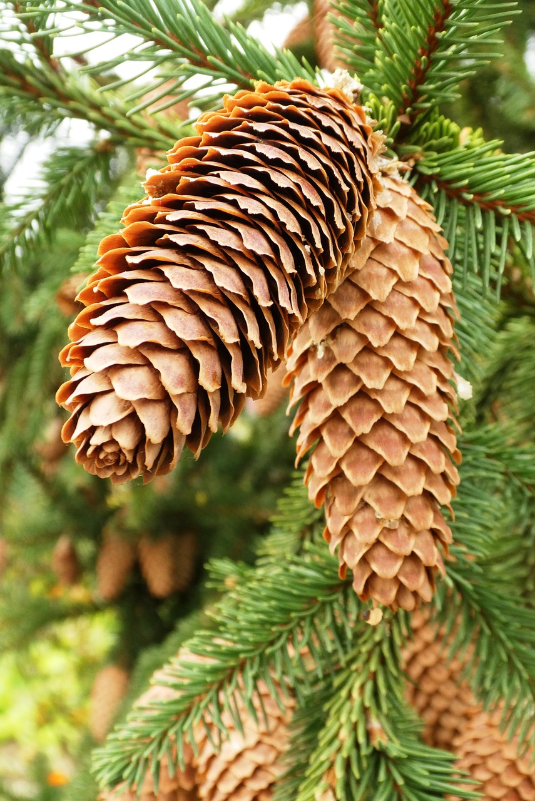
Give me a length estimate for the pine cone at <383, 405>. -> around 11.6 cm
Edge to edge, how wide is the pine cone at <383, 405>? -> around 4.4 cm
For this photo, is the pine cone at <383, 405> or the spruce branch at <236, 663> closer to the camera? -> the pine cone
